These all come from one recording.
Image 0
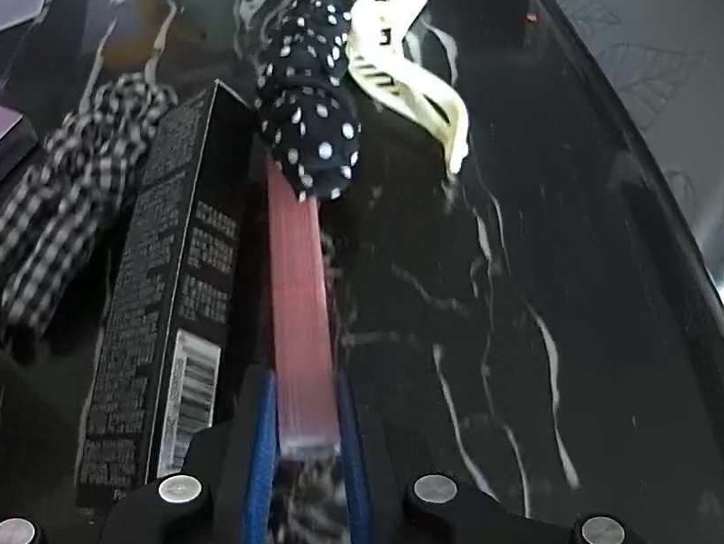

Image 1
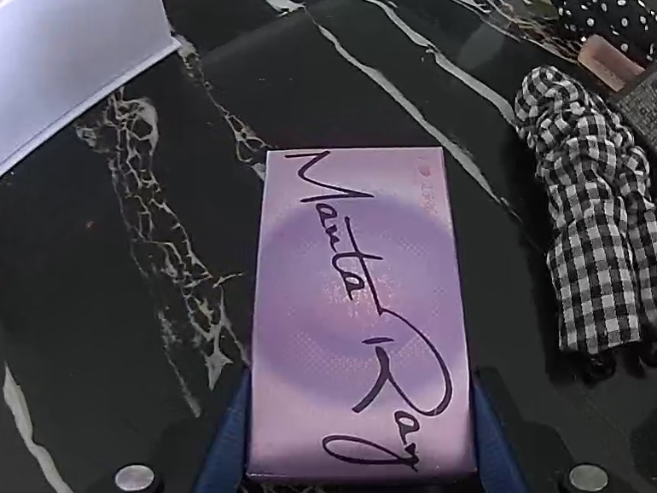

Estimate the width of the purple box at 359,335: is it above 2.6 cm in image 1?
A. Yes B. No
A.
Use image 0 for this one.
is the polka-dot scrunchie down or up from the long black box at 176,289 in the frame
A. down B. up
B.
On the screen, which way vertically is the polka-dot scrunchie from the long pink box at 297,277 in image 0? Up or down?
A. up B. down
A.
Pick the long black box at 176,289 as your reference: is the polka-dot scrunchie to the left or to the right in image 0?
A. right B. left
A.
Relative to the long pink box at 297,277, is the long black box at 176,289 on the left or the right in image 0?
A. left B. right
A.
